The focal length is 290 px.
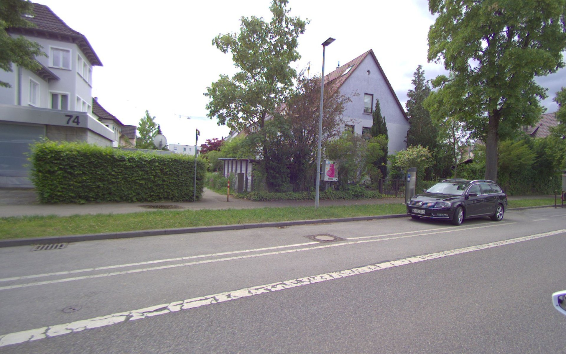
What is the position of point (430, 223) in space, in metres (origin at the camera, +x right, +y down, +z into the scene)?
(4.77, 1.39, 9.53)

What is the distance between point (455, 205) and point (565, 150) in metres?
23.9

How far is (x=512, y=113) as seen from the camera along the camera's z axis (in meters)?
17.0

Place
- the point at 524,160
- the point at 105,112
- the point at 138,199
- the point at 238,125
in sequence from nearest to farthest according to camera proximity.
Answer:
the point at 138,199, the point at 238,125, the point at 524,160, the point at 105,112

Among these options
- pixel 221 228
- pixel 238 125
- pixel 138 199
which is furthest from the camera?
pixel 238 125

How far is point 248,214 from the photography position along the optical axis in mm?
8969

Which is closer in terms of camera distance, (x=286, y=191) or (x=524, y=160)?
(x=286, y=191)

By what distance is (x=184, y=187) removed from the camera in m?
11.8

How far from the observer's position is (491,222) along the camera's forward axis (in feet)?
32.6

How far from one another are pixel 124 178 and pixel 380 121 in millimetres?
18312

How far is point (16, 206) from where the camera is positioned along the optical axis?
8.53 m

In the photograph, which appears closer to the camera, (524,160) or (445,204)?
(445,204)

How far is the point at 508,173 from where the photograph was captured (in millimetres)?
25280

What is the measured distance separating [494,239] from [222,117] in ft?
35.5

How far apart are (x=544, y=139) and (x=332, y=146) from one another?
2422cm

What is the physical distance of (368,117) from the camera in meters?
27.1

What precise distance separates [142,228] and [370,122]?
65.2 ft

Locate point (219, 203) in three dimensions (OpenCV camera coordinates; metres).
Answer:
(-2.49, 0.90, 11.04)

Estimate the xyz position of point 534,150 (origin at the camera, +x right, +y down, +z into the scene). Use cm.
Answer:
(2383, -263, 2768)

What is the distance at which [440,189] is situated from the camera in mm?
11868

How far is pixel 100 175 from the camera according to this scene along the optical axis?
10159 millimetres

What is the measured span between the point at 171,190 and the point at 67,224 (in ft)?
16.3

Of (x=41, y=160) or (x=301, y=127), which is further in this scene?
(x=301, y=127)
